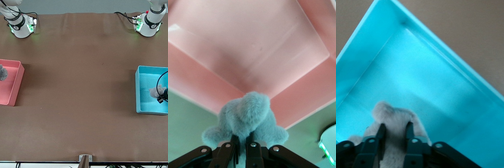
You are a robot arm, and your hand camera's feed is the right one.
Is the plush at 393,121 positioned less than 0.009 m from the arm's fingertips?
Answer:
no
